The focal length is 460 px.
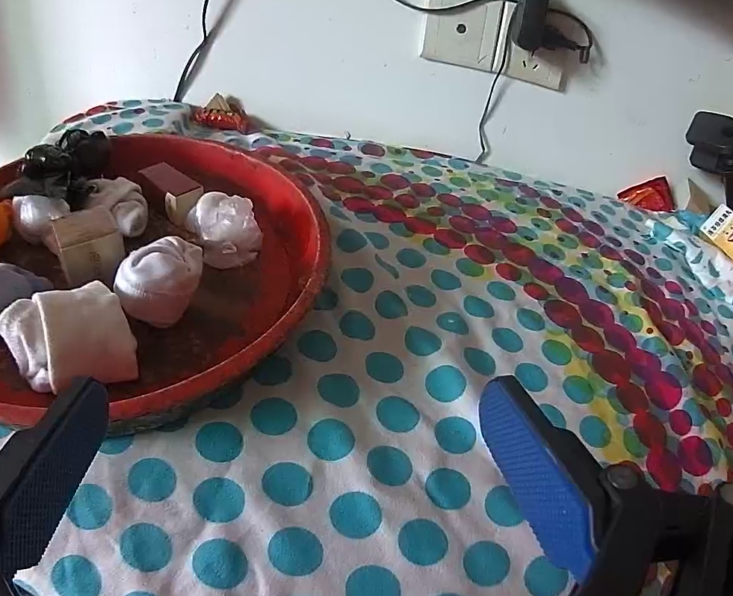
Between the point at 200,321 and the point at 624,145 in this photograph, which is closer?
the point at 200,321

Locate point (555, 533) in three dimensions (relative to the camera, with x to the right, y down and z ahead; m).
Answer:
(0.038, 0.046, 0.075)

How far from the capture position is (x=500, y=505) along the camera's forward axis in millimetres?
216

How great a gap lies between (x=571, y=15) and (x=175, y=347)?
0.51m

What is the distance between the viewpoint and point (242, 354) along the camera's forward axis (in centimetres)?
21.6

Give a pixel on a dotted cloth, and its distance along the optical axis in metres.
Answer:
(370, 490), 0.214 metres

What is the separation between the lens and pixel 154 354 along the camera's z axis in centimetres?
25.0

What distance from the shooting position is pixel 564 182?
1.785 ft

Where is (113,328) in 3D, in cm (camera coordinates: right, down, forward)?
(-12.9, 1.8, 21.1)

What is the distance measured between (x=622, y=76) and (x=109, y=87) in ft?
2.18

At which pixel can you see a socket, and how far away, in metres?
[489, 40], 0.438 metres

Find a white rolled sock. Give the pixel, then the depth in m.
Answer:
[71,332], 0.194 m

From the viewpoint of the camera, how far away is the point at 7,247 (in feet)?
0.94

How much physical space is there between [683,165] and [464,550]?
0.57 m

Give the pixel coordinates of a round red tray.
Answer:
(296,281)

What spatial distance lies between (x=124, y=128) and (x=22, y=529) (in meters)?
0.48

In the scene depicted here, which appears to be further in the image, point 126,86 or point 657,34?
point 126,86

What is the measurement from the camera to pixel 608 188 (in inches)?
21.30

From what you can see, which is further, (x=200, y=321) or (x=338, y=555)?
(x=200, y=321)

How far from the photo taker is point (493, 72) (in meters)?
0.46

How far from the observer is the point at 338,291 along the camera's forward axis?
1.037 ft
